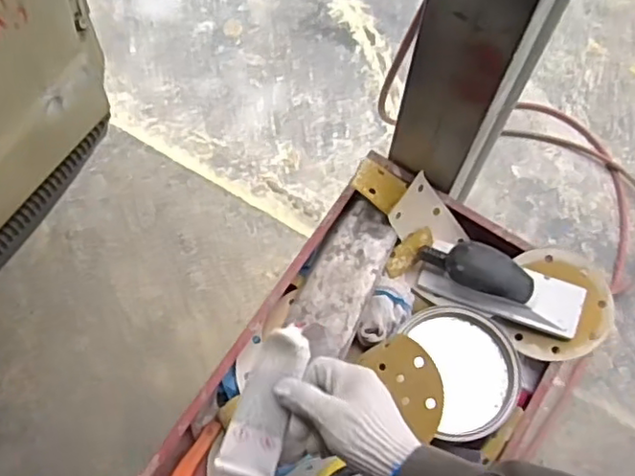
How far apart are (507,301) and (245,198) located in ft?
3.26

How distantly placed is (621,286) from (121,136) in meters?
1.36

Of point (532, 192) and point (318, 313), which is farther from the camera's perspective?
point (532, 192)

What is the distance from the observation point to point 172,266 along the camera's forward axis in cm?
154.8

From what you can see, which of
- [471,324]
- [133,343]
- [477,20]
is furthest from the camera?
[133,343]

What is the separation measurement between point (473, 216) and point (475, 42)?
0.27 m

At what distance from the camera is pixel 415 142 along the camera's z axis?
0.78 metres

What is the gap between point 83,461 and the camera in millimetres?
1386

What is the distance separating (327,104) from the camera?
1761mm

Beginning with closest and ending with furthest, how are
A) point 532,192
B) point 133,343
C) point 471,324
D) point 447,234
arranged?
point 471,324, point 447,234, point 133,343, point 532,192

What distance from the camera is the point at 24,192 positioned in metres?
1.02

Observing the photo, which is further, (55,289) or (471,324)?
(55,289)

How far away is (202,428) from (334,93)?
48.04 inches

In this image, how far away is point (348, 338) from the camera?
2.477 ft

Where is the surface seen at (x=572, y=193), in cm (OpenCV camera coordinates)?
(67.1, -11.5, 167.2)

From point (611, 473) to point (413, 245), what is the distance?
3.240 feet

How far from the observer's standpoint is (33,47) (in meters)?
0.88

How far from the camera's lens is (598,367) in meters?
1.51

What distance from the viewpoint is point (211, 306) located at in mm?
1520

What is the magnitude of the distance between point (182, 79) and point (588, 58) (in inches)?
45.07

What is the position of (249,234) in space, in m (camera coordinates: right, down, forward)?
(-0.170, -0.008, 1.595)

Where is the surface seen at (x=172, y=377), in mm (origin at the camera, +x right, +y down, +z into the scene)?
(-333, 323, 1450)

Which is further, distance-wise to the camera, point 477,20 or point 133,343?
point 133,343
